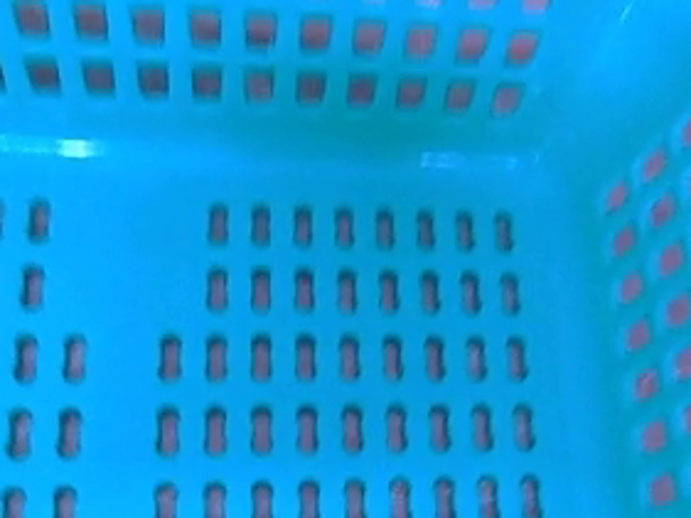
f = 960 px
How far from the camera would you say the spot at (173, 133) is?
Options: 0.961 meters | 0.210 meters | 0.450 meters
0.210 meters
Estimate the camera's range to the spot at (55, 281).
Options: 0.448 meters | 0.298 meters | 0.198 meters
0.198 meters
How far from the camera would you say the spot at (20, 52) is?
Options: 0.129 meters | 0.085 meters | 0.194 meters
0.194 meters
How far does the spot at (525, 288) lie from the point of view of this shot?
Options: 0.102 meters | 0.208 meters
0.208 meters
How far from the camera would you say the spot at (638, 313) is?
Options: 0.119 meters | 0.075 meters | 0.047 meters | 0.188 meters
0.188 meters
